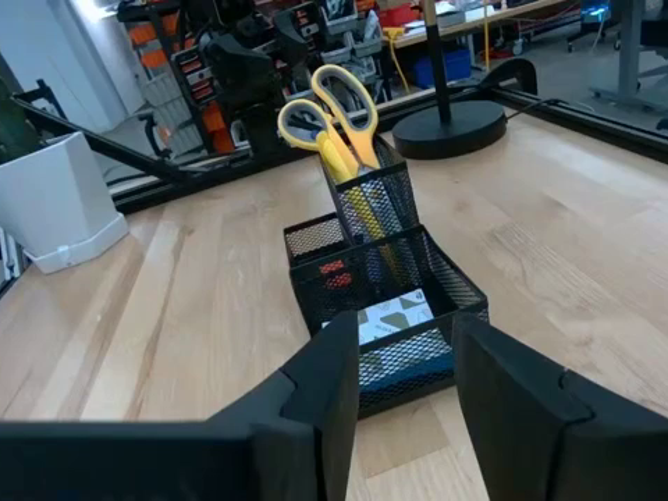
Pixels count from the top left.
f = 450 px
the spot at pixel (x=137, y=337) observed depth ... 40.3 cm
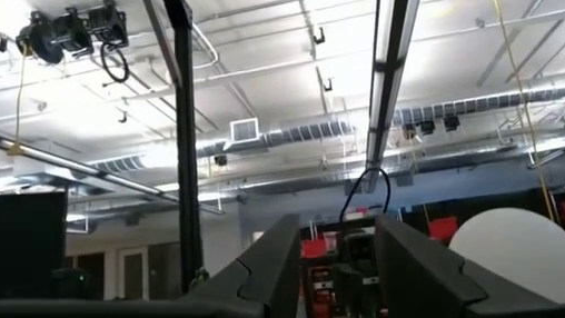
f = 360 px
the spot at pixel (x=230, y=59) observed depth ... 328.4 cm
